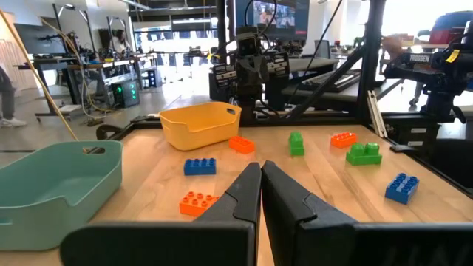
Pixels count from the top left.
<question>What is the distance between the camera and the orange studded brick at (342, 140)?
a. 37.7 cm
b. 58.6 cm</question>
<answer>b.</answer>
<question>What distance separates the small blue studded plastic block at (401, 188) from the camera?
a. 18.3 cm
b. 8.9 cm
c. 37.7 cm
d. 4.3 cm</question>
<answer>c.</answer>
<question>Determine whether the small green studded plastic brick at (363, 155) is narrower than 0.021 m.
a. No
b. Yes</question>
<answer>a.</answer>
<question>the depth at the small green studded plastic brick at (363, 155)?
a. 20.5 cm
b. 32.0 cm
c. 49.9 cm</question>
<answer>c.</answer>
